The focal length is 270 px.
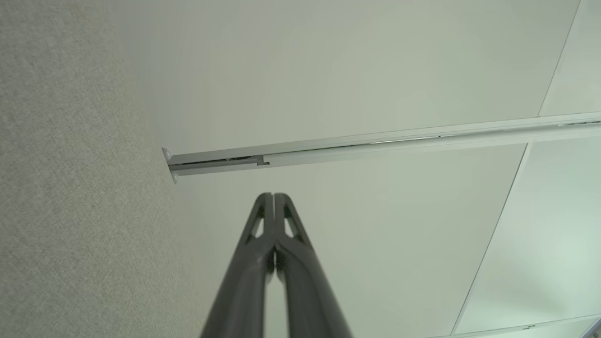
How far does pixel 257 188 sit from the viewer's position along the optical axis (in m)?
0.776

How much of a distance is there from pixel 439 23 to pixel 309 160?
1.443 ft

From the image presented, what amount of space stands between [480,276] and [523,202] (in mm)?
331

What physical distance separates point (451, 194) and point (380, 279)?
1.349 feet

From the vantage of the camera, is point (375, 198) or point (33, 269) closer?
point (33, 269)

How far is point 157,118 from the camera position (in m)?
0.623

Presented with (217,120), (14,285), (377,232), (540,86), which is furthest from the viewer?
(377,232)

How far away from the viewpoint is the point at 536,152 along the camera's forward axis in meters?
0.779

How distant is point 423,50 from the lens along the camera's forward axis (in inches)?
26.58

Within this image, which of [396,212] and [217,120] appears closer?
[217,120]

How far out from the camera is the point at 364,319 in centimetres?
112.2

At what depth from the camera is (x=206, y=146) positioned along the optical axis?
68.6 centimetres

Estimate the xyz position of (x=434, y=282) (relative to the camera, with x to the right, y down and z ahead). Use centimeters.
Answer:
(51.4, 43.8, 106.1)

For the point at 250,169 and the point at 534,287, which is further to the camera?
the point at 534,287

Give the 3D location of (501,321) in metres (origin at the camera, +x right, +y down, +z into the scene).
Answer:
(0.889, 0.674, 1.202)

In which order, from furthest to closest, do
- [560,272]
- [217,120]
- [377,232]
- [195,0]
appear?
[560,272] > [377,232] > [217,120] > [195,0]

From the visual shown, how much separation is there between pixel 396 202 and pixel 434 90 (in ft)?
1.119

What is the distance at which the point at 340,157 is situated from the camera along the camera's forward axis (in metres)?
0.775

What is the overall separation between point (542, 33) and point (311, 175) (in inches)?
25.89

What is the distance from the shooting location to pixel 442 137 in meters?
0.777

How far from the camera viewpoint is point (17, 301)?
0.521ft

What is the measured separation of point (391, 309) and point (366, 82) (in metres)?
0.903

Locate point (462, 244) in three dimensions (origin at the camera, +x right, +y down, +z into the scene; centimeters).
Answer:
(57.0, 26.8, 98.4)
